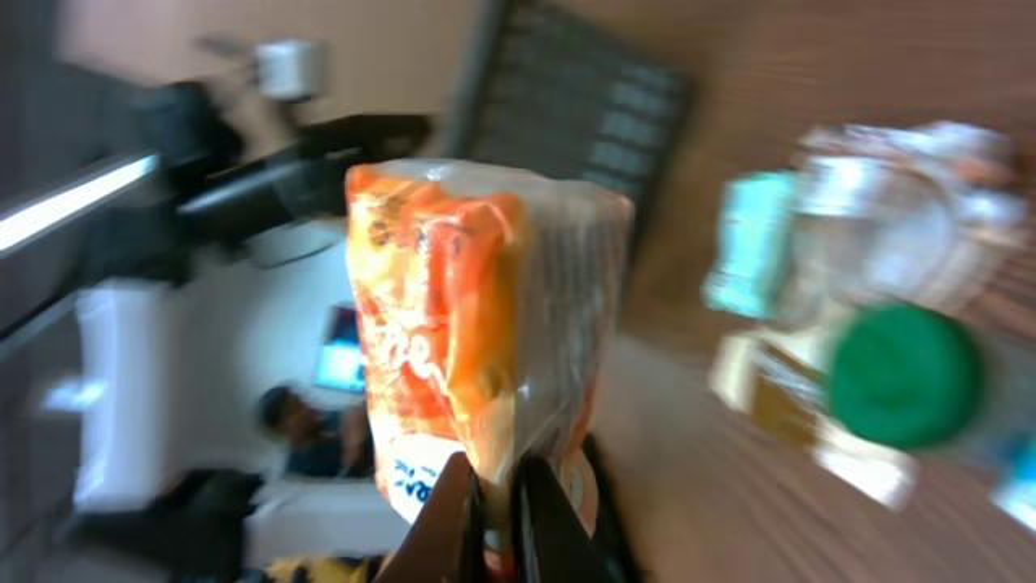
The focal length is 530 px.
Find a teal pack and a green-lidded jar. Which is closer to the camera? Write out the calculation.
Teal pack: at (742, 280), depth ≈ 43.8 cm
Green-lidded jar: at (929, 389), depth ≈ 21.4 cm
Compare the depths: 21.4 < 43.8
Closer to the camera: green-lidded jar
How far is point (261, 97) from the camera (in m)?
0.40
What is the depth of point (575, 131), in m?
0.60
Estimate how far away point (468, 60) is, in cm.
54.9
